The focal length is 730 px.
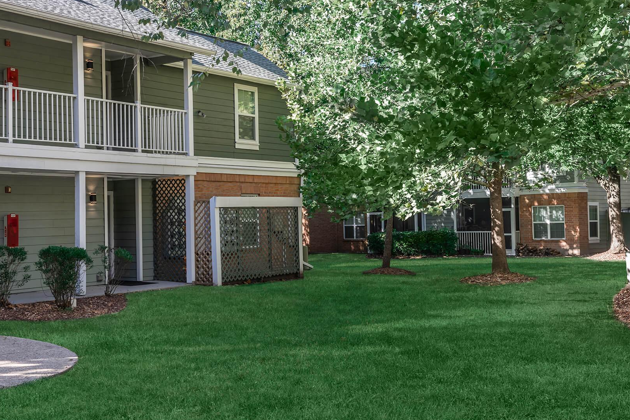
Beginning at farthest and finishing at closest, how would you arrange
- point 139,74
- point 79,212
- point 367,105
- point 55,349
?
1. point 139,74
2. point 79,212
3. point 55,349
4. point 367,105

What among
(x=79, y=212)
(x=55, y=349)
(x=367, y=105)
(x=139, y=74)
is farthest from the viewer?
(x=139, y=74)

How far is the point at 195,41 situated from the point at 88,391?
38.5 feet

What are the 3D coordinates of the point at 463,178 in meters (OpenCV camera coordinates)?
(3.59, -0.76, 18.00)

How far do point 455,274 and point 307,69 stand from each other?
284 inches

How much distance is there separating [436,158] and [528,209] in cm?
2380

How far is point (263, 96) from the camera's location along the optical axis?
64.5 feet

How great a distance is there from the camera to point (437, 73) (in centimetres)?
635

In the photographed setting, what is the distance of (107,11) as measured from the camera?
15202mm

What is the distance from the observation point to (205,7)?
8.45 m

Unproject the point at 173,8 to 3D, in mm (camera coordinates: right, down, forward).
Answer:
(-1814, -2584, 9256)

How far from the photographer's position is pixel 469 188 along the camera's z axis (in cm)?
2261

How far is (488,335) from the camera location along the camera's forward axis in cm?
976

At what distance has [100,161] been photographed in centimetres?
1387

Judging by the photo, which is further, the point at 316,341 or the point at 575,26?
the point at 316,341

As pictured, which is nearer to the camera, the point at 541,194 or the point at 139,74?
the point at 139,74

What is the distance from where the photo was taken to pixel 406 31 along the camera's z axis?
6418mm

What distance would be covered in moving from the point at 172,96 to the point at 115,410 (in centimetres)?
1218

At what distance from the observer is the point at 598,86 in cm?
979

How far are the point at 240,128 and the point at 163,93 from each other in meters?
2.63

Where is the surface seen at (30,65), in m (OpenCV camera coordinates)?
(-5.74, -2.92, 14.40)

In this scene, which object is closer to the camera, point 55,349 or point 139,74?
point 55,349

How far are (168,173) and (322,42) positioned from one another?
15.2 feet
